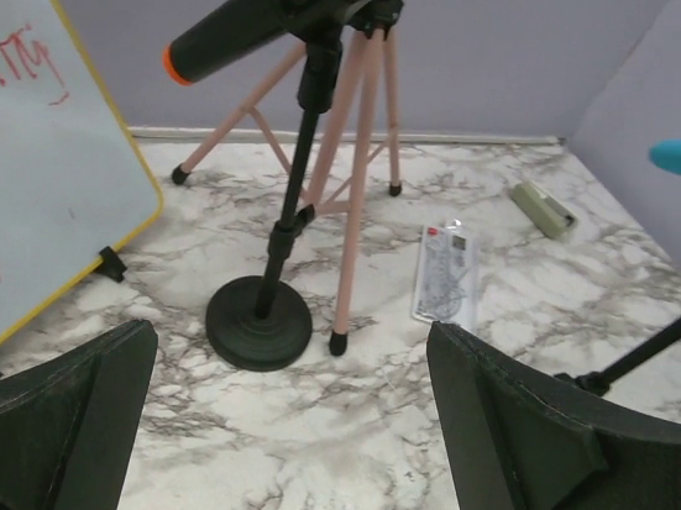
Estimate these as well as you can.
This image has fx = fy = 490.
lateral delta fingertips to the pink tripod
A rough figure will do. 6 centimetres to the right, more or less.
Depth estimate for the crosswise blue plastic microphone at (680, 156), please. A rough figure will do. 31 centimetres, roughly.
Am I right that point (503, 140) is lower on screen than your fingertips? No.
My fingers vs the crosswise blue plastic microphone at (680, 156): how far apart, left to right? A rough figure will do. From here, 25 centimetres to the right.
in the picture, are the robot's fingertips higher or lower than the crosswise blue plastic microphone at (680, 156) In the picture, the robot's fingertips appear lower than the crosswise blue plastic microphone at (680, 156).
